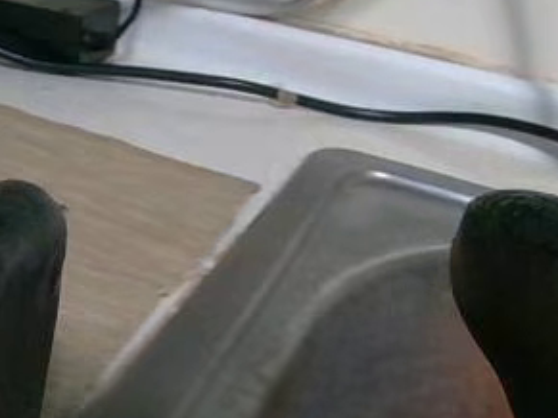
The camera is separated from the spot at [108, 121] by 13.6 inches.
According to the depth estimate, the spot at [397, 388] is 11.4 inches from the camera.
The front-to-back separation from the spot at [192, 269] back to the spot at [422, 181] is 3.7 inches.
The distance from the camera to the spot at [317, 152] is 13.8 inches.
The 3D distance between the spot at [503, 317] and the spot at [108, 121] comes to 10.9 inches.
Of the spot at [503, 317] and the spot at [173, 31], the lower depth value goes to the spot at [503, 317].
